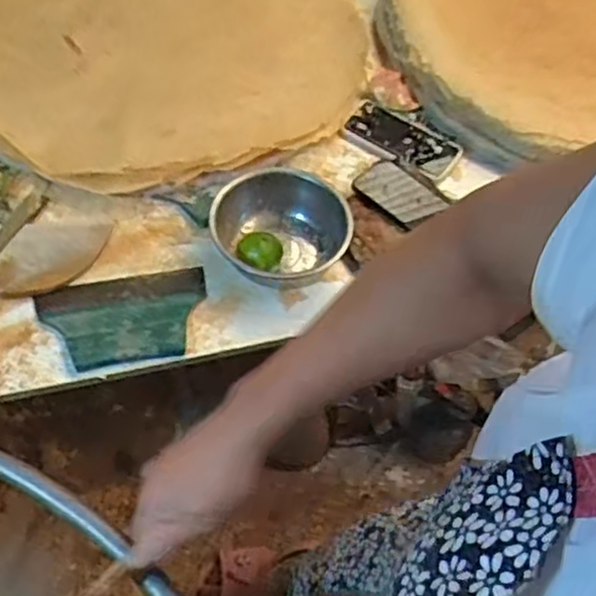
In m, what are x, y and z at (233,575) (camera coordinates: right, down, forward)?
(-0.118, 0.508, 1.263)

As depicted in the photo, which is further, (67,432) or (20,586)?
(67,432)

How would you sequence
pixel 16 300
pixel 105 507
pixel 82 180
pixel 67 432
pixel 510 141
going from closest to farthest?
pixel 16 300
pixel 82 180
pixel 510 141
pixel 105 507
pixel 67 432

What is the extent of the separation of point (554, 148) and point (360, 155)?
0.264 meters

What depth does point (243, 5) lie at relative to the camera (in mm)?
1102

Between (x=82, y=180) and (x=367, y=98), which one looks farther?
(x=367, y=98)

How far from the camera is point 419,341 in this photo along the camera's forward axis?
0.472 m

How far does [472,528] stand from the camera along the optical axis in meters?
0.291

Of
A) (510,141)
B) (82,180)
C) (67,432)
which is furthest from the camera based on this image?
(67,432)

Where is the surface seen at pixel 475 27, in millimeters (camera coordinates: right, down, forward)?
(276, -420, 1114)

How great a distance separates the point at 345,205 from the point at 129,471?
2.745 feet

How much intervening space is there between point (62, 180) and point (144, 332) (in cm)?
25.8

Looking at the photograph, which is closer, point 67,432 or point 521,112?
point 521,112

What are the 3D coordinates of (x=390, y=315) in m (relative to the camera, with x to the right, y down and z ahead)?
(0.063, 0.012, 0.475)

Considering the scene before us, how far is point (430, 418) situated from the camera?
52.11 inches

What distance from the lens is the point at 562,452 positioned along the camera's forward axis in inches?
10.43

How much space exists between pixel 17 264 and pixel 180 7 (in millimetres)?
517

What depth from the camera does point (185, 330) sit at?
0.808 meters

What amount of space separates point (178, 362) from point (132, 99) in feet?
1.479

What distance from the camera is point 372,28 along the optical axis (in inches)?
46.23

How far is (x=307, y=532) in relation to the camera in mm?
1353

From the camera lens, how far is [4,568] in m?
0.983
